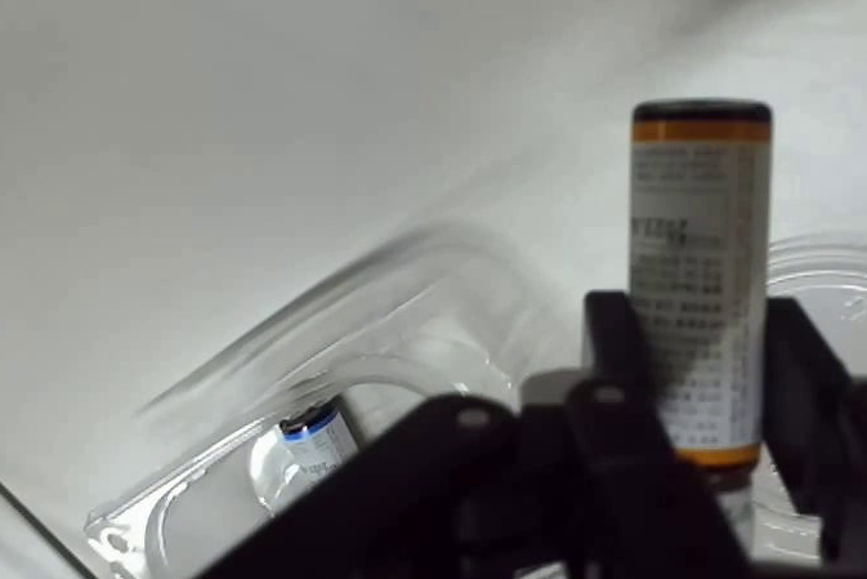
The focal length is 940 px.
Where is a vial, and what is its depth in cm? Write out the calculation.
Position in the image: (700, 259)
Edges: (641, 320), (764, 323)
Span in the image = sqrt((764 - 641)^2 + (323 - 320)^2) = 123 px
Real span: about 2.0 cm
Depth = focal length * real span / span in the image = 940 * 2.0 / 123 = 15.3 cm
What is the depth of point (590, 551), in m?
0.104
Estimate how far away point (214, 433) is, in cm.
42.6
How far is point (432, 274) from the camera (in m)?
0.363
